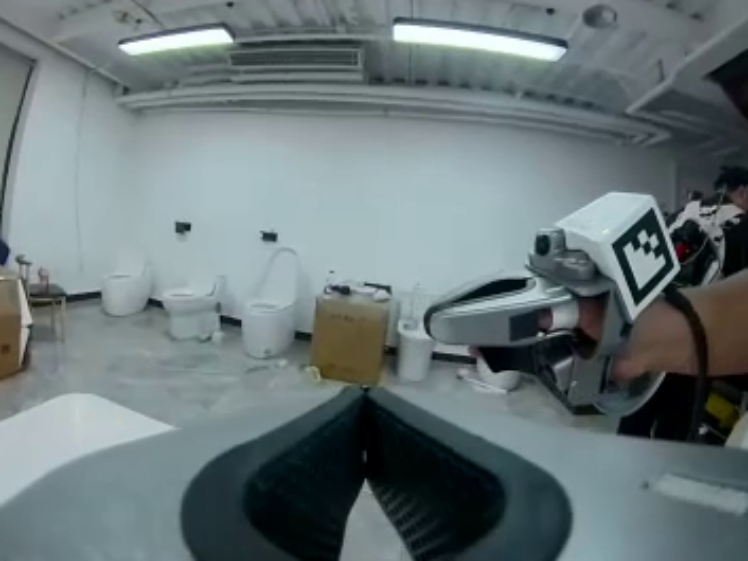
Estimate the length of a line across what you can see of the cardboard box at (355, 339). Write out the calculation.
Physical size ≈ 55.4 cm
Edges: (315, 335), (384, 343)
Apparent size = √((384 - 315)² + (343 - 335)²) = 69 px
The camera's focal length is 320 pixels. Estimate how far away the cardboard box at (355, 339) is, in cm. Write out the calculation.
Depth = focal length × physical size / apparent size = 320 × 55.4 / 69 = 256.9 cm
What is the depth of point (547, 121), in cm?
286.1
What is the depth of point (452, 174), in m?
3.204
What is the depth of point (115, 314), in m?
2.951
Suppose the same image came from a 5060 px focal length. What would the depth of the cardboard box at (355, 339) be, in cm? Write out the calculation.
Depth = focal length × physical size / apparent size = 5060 × 55.4 / 69 = 4062.7 cm
